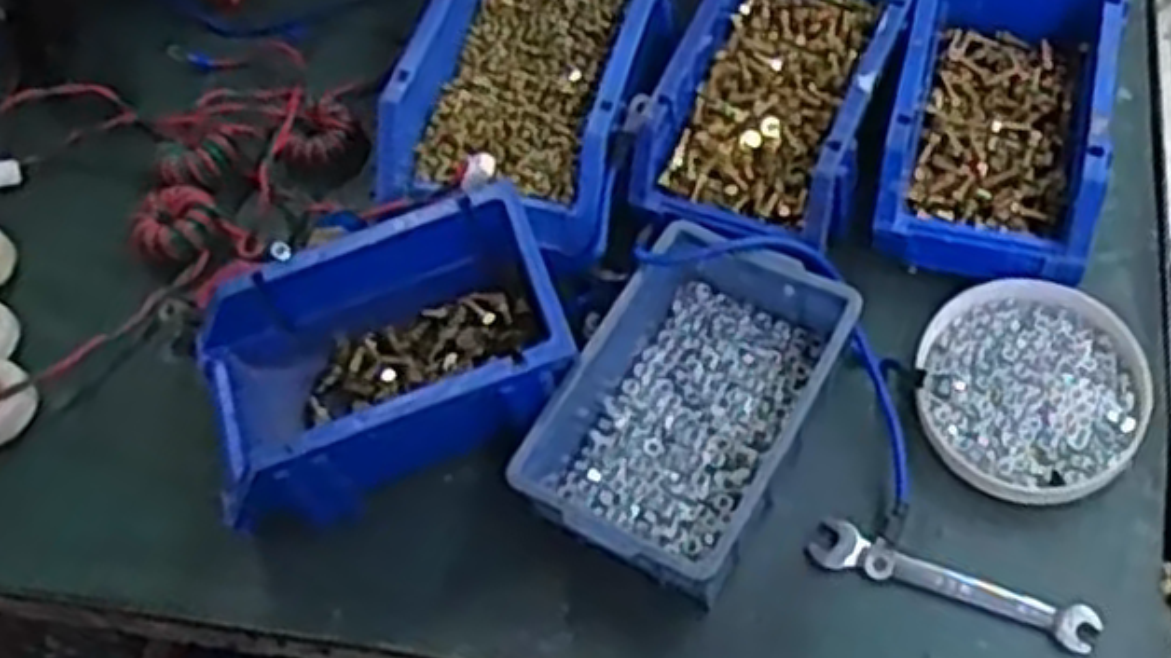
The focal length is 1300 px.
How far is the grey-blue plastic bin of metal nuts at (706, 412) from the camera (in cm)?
58.1
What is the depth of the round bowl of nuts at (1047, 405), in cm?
59.3
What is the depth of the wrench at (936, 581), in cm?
54.9
